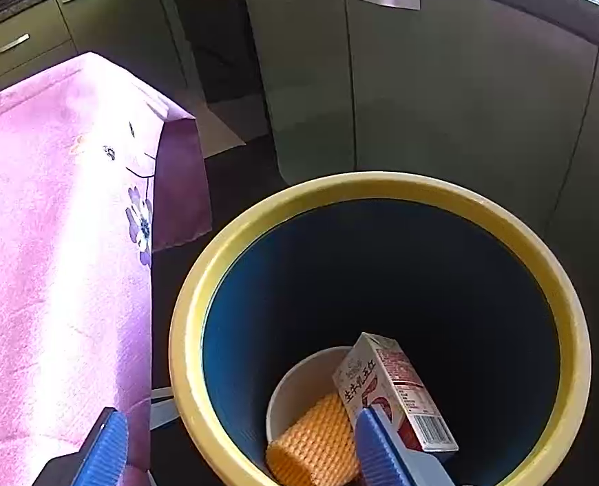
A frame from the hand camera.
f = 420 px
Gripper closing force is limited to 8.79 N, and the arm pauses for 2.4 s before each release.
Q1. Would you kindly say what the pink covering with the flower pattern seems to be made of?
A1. It seems to be made of fabric.

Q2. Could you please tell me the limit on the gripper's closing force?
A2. 8.79 N

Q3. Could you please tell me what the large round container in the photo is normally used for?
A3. It is normally used for holding rubbish or other discarded items.

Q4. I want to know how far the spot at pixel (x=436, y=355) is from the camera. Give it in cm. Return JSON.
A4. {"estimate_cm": 32}

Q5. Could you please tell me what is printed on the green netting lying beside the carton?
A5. The netting is actually orange, with no visible print.

